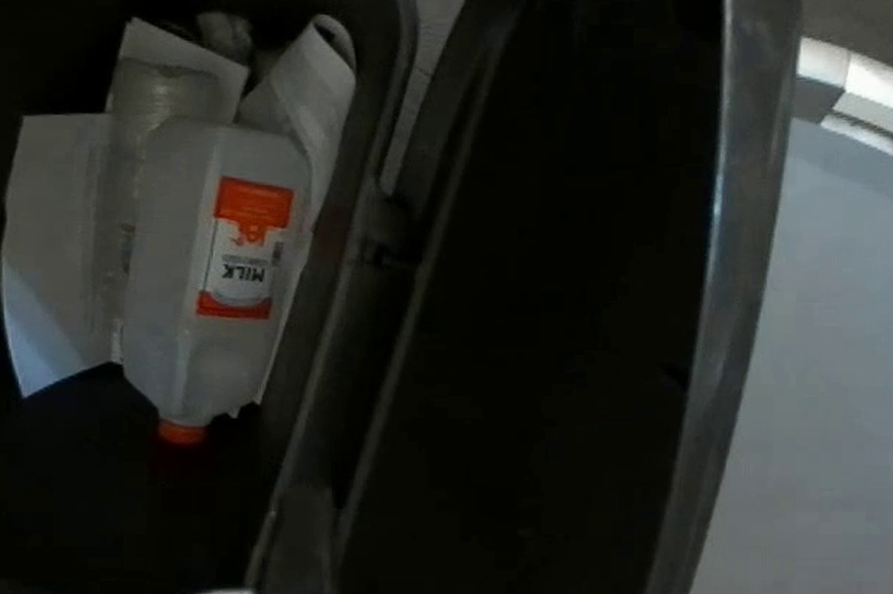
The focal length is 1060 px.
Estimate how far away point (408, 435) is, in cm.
47.9
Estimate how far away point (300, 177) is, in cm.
79.4
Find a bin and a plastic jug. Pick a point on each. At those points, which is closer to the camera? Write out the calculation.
Bin: at (486, 432), depth ~ 40.1 cm
Plastic jug: at (228, 171), depth ~ 75.4 cm
Compare the depths: 40.1 < 75.4
Closer to the camera: bin
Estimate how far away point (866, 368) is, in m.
0.489
